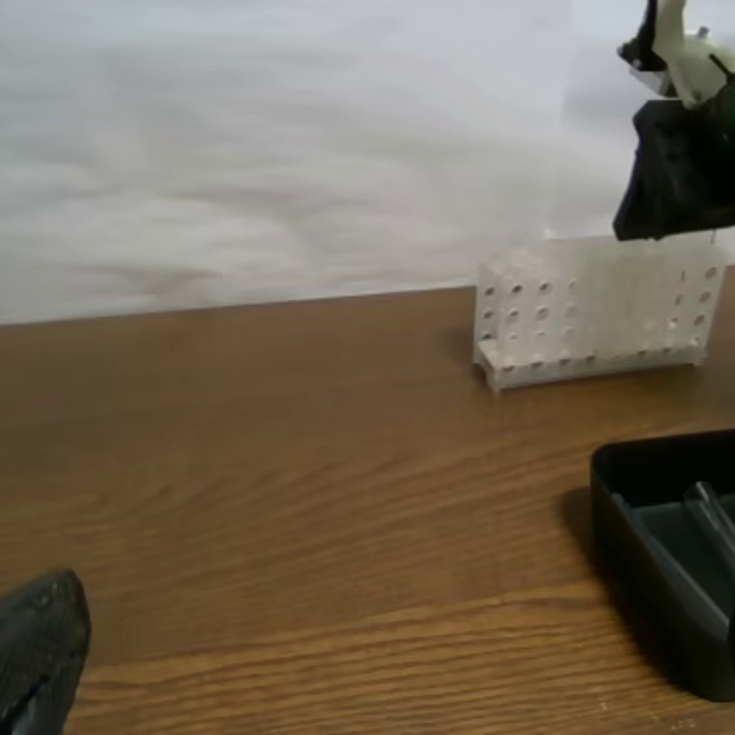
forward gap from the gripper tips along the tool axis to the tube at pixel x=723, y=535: 210 millimetres.
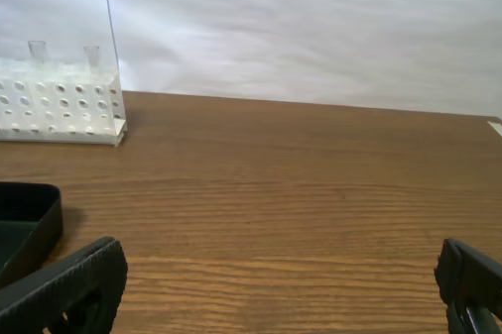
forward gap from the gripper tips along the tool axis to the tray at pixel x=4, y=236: 148 millimetres.
